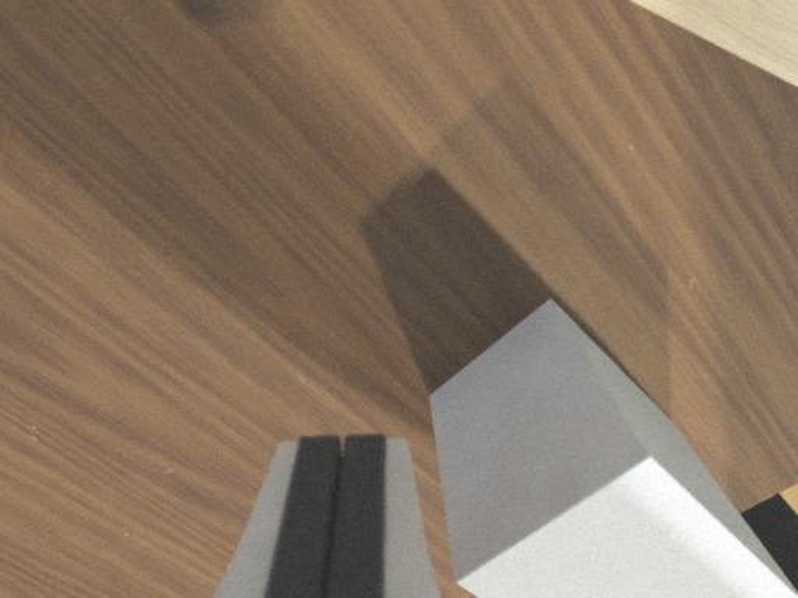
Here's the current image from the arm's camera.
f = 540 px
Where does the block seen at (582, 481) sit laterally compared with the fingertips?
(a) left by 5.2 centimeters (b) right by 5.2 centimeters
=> b
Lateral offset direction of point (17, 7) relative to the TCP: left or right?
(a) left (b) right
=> a
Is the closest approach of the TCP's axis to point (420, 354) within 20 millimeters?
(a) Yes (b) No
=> b
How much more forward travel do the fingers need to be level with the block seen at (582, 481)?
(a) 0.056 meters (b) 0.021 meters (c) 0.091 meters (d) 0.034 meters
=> b
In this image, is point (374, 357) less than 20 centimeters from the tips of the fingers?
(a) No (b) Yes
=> b
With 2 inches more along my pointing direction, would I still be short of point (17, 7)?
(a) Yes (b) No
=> a
